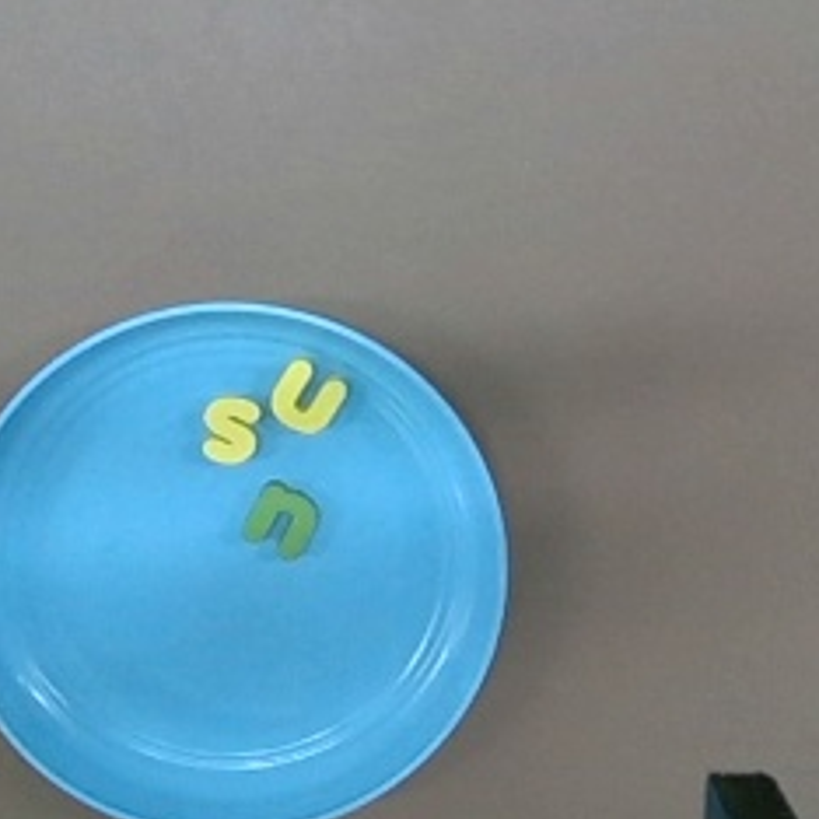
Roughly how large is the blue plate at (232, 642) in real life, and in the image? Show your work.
Physical size ≈ 19.7 cm
Edges: (35, 763), (419, 380)
Size in the image = √((419 − 35)² + (763 − 380)²) = 542 px
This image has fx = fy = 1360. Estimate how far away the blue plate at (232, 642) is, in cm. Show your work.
Depth = focal length × physical size ÷ size in the image = 1360 × 19.7 ÷ 542 = 49.4 cm
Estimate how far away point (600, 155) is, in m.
0.495
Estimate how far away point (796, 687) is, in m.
0.528
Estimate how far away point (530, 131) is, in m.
0.492
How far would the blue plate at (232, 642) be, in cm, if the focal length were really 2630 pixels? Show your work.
Depth = focal length × physical size ÷ size in the image = 2630 × 19.7 ÷ 542 = 95.6 cm
